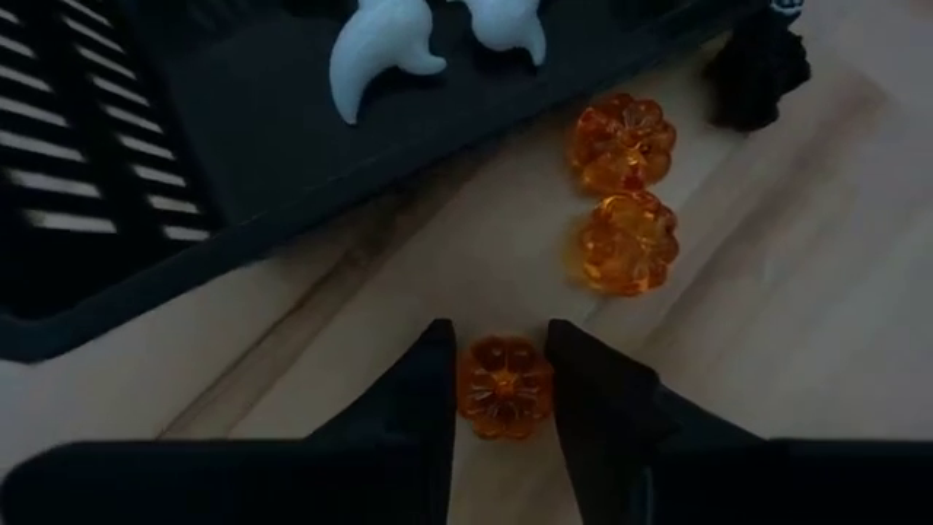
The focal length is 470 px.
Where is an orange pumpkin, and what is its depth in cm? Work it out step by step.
Pixel: (506, 388)
Endpoints: (505, 337), (505, 438)
Size in pixels = 438 − 337 = 101 px
Physical size ≈ 2.1 cm
Depth = focal length × physical size ÷ size in pixels = 470 × 2.1 ÷ 101 = 9.8 cm
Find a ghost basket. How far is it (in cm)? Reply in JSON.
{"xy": [219, 175], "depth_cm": 10.1}
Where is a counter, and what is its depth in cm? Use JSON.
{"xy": [758, 292], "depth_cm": 10.9}
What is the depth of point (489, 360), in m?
0.098
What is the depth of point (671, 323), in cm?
10.7
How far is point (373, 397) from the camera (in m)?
0.070
